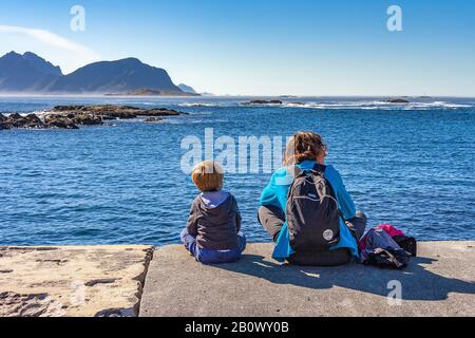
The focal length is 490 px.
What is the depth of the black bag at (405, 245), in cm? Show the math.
Edges: (393, 237), (416, 254)
True span ≈ 33.3 cm
Span in pixels = √((416 − 393)² + (254 − 237)²) = 29 px
Distance from the camera = focal length × true span / span in pixels = 490 × 33.3 / 29 = 562.7 cm
